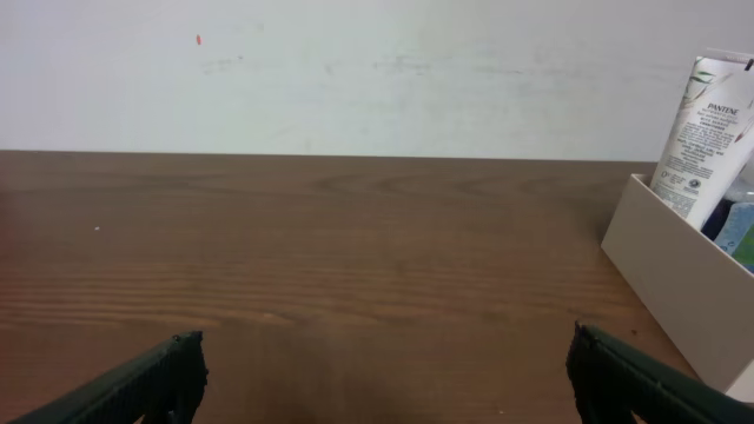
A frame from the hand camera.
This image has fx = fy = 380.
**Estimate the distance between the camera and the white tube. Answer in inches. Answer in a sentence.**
Relative to the camera, the white tube sits at a depth of 12 inches.

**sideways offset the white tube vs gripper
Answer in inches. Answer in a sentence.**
Compared with the fingertips, the white tube sits off to the side by 11 inches to the right.

